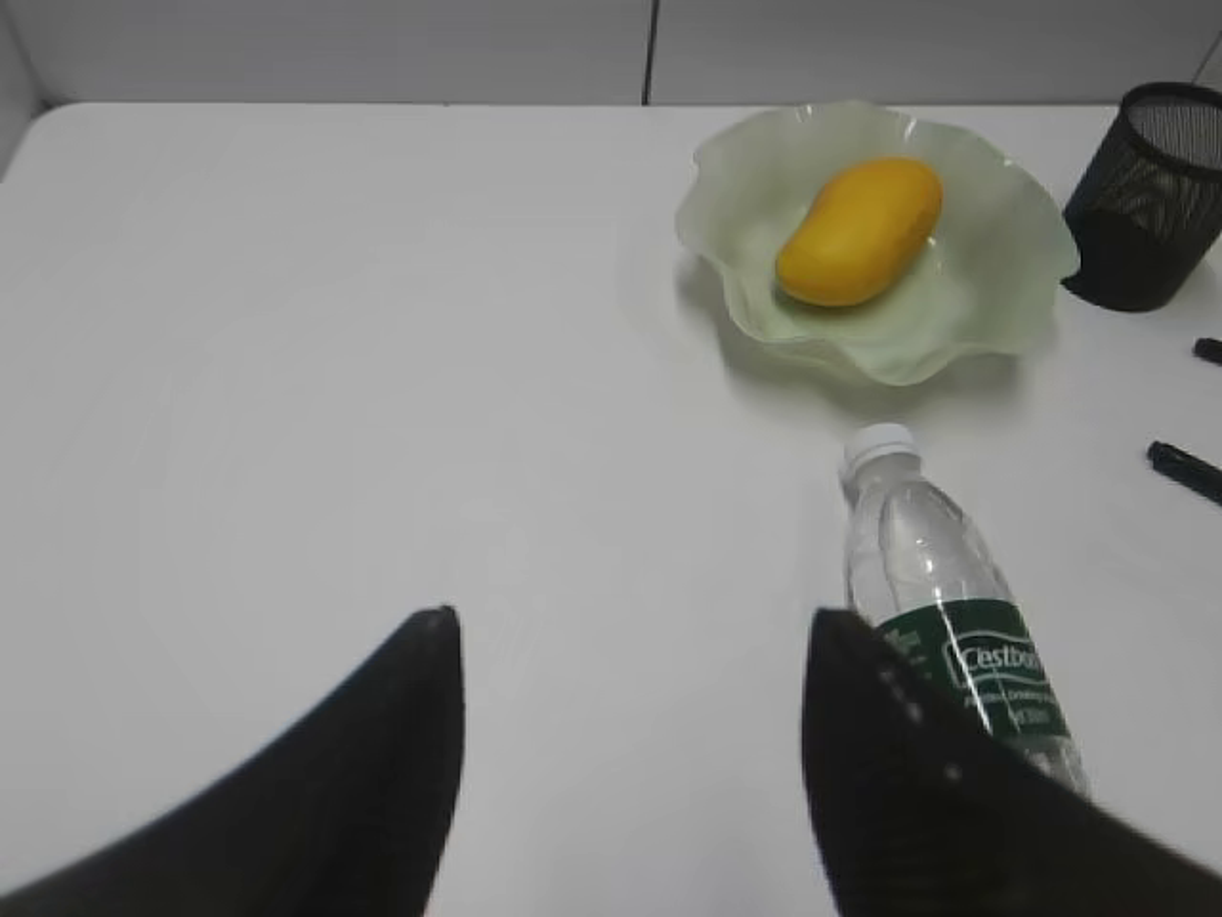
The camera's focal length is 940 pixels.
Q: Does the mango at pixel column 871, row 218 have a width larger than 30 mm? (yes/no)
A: Yes.
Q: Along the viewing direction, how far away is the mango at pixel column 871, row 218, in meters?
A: Approx. 0.509 m.
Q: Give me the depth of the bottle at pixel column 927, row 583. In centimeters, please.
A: Approx. 37.0 cm.
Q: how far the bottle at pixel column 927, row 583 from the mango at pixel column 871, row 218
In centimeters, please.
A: Approx. 22.3 cm.
